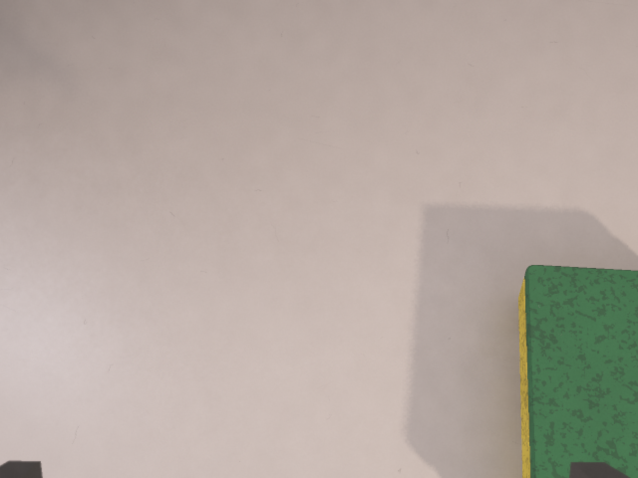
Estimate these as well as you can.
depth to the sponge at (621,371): 20.9 cm
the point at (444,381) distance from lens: 24.4 cm
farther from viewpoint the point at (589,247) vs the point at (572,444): The point at (589,247)
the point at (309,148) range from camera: 32.9 cm
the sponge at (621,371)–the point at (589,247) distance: 7.5 cm
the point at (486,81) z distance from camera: 33.6 cm
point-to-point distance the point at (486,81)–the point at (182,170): 18.6 cm
